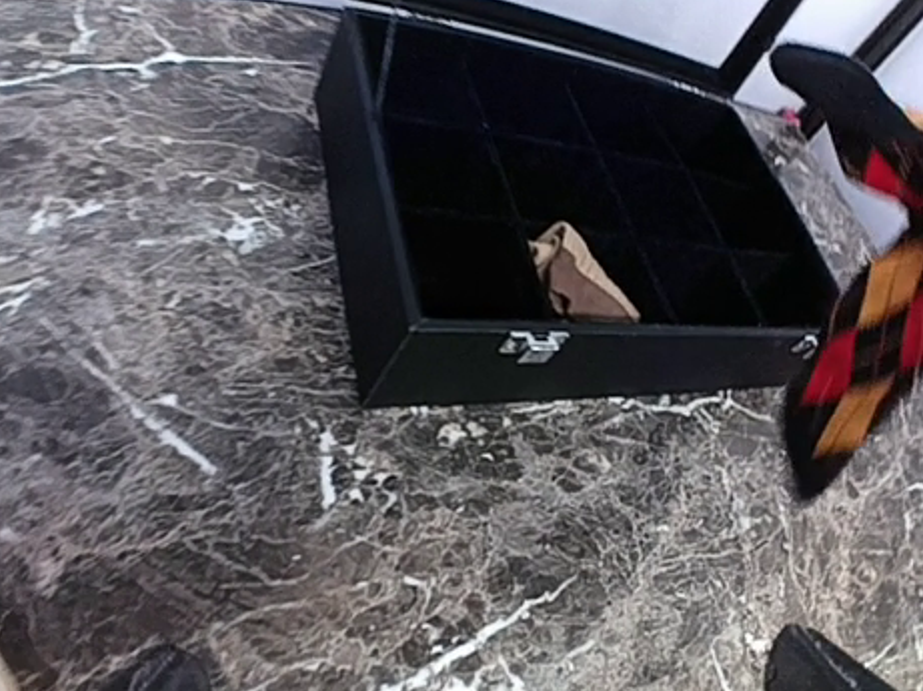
Prompt: To reach the small silver latch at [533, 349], which vertical direction in the picture must the black rectangular compartment case at [497, 137] travel? Return JSON.
Response: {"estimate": "down"}

Prompt: Determine whether the gripper lies to the right or left of the small silver latch in image coordinates. Return JSON.
Response: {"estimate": "left"}

Prompt: Would you say the black rectangular compartment case at [497, 137] sits to the left of the claw? Return JSON.
Response: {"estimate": false}

Prompt: If the gripper moves 9 centimetres forward, will its fingertips overshoot the small silver latch? Return JSON.
Response: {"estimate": false}

